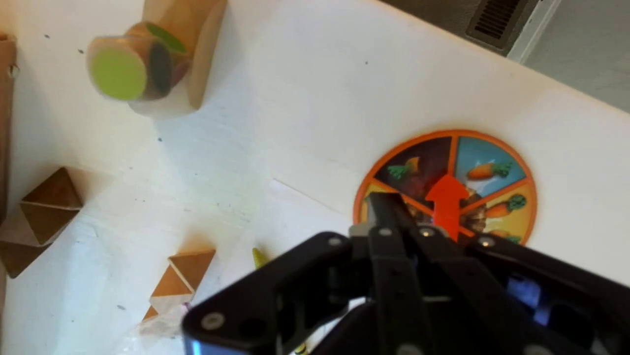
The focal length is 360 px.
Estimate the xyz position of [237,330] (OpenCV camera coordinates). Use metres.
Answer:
(-0.019, 0.035, 0.084)

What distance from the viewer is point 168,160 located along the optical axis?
0.189 metres

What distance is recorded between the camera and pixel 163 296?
19.7 centimetres

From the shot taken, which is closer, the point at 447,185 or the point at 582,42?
the point at 447,185

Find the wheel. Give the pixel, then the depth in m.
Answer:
[491, 162], 0.180 m

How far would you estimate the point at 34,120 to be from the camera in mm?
183

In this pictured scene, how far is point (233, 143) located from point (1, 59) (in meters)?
0.109

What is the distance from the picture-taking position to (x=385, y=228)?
130 mm

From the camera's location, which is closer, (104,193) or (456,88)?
(456,88)

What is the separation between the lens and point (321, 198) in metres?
0.193

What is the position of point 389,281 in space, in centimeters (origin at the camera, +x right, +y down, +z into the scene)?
(1.8, 2.6, 9.3)

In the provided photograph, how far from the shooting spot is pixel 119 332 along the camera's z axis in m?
0.237

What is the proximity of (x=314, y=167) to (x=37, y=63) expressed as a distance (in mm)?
142

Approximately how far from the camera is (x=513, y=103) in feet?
0.559

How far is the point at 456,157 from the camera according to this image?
0.180 metres

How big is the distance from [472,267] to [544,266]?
0.025 metres

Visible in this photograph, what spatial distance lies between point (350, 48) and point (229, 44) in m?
0.056

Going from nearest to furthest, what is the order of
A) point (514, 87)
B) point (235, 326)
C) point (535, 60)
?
point (235, 326), point (514, 87), point (535, 60)
